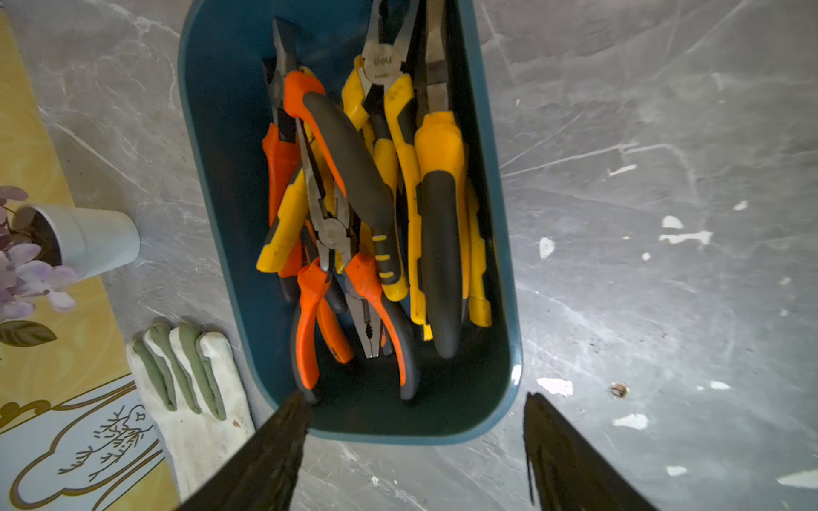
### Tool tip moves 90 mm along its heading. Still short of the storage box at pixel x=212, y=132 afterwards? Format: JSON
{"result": true}

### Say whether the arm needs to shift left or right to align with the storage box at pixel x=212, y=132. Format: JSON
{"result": "left"}

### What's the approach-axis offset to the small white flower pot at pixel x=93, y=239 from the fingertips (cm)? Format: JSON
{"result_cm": 16.4}

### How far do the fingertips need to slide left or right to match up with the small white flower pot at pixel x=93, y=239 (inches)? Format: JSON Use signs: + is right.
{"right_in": -11.0}

